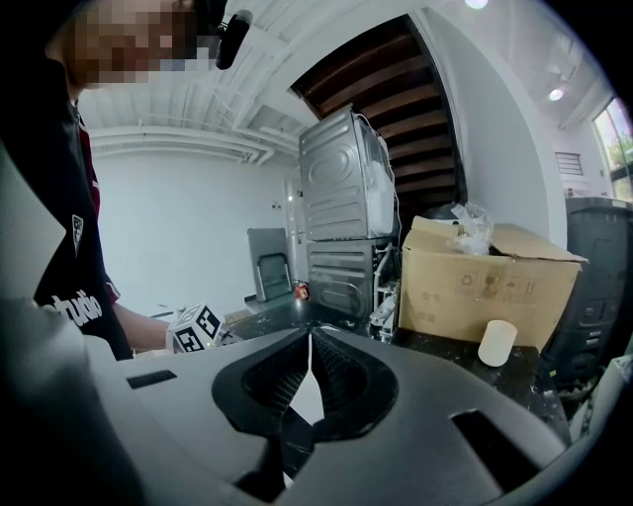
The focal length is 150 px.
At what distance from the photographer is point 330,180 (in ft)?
2.84

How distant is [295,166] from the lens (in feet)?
8.70

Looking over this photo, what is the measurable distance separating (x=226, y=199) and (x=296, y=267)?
62.41 inches

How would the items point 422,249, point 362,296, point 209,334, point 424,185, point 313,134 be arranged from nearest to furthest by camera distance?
1. point 209,334
2. point 422,249
3. point 362,296
4. point 313,134
5. point 424,185

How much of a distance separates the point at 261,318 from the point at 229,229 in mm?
1806

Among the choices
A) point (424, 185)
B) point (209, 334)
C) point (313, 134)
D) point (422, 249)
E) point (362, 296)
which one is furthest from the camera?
point (424, 185)

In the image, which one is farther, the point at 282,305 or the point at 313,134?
the point at 313,134

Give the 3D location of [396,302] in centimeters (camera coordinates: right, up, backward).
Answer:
(24.8, -15.3, -41.5)

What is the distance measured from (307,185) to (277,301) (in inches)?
68.43

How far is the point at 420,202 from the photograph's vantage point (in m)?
1.87

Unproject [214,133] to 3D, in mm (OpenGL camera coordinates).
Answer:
(-1223, 1445, -1313)

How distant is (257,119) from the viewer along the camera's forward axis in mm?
1484

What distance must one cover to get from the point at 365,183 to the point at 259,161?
208.3 cm

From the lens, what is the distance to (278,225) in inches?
98.29

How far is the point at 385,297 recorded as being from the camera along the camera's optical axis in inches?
16.51

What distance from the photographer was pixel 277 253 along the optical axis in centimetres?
229.7

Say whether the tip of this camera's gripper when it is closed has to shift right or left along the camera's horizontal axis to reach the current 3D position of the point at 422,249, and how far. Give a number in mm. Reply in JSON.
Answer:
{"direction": "right", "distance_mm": 323}

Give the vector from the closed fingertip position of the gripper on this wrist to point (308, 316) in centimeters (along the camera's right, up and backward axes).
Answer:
(-2.4, -21.6, -49.7)

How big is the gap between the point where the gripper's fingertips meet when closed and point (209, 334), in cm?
24.7

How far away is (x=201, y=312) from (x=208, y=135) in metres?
2.12

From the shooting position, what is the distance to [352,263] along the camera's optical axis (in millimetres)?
845

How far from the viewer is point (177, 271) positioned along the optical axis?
1512mm

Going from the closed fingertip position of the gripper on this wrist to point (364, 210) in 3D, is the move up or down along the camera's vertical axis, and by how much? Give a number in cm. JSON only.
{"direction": "up", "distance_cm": 28.4}

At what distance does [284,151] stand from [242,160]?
0.67 meters

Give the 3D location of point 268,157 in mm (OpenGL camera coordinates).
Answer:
(-718, 1467, -2011)

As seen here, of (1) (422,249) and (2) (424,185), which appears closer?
(1) (422,249)

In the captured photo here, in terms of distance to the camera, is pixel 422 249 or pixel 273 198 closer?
pixel 422 249
